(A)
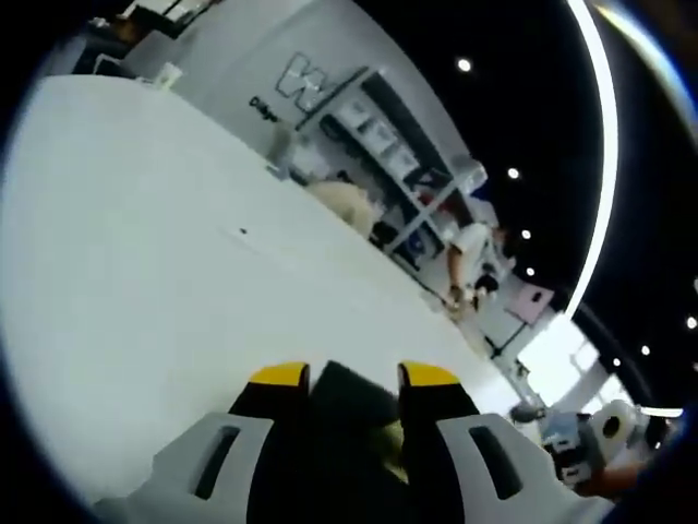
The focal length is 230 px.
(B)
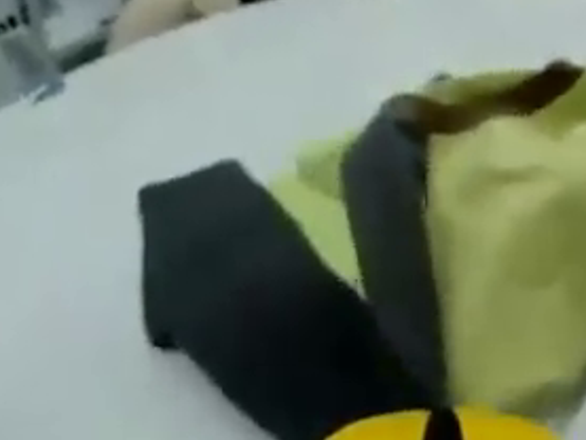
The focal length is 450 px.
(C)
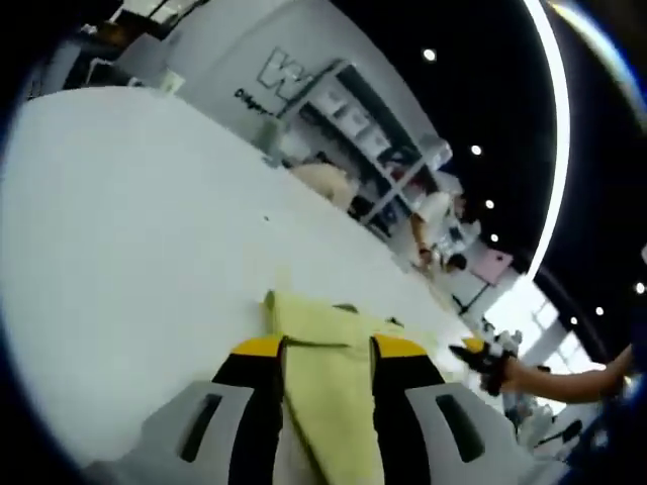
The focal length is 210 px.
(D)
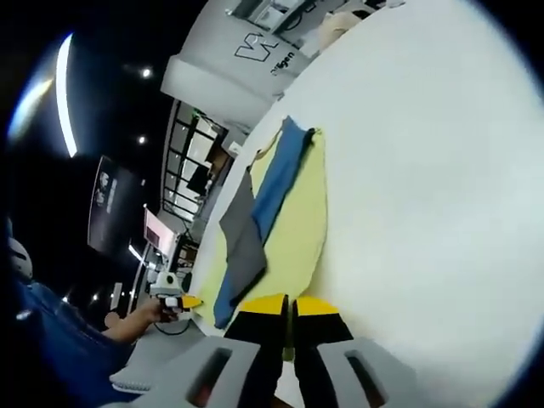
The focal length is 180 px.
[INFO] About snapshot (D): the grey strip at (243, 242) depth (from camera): 0.27 meters
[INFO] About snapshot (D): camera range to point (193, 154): 4.21 meters
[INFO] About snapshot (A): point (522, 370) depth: 2.77 meters
